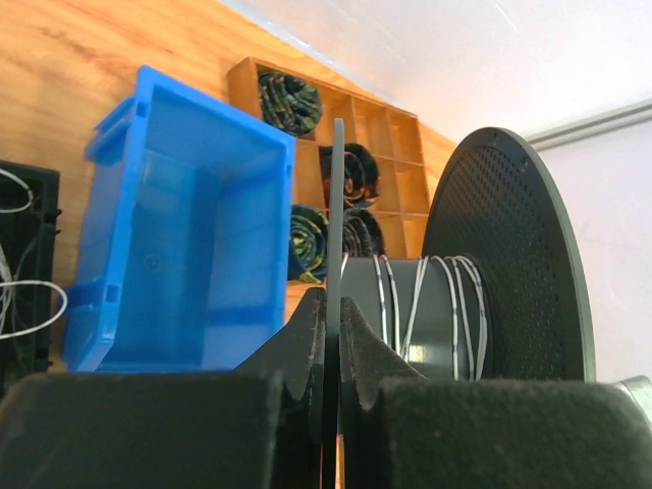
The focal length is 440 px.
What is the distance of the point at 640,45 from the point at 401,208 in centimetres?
42.4

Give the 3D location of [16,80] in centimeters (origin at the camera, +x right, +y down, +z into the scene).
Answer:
(-25.6, -13.5, 36.7)

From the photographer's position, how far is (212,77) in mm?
510

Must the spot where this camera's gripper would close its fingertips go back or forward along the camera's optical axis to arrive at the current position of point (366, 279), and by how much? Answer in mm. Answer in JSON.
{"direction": "forward", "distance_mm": 29}

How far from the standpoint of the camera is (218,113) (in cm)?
37.3

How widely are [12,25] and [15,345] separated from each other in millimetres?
268

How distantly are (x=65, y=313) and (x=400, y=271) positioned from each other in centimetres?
28.4

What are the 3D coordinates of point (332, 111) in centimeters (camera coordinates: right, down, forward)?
(1.0, -19.2, 63.9)

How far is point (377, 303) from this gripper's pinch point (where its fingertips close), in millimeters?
27

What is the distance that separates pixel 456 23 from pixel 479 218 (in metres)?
0.519

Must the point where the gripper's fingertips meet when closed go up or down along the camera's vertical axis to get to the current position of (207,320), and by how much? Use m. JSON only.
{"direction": "down", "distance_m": 0.058}

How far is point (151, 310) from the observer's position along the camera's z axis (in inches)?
16.30

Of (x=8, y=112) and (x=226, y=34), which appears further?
(x=226, y=34)

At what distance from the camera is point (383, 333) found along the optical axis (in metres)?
0.161

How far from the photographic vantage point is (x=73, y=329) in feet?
1.080

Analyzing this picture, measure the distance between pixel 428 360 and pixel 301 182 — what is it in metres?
0.427

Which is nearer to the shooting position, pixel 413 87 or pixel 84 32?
pixel 84 32

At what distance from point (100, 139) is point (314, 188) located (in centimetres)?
25.6

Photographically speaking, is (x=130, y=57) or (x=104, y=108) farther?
(x=130, y=57)

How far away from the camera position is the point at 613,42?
0.628m

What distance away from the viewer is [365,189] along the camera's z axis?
58.4cm

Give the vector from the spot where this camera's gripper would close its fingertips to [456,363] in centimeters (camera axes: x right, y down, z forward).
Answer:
(4.5, 2.3, 0.9)

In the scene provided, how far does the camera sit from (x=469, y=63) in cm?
67.5

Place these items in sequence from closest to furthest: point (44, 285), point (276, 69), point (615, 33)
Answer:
point (44, 285) < point (276, 69) < point (615, 33)

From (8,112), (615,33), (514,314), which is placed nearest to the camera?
(514,314)

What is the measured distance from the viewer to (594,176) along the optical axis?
2.721 feet

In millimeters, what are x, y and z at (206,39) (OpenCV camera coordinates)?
(-139, -238, 513)
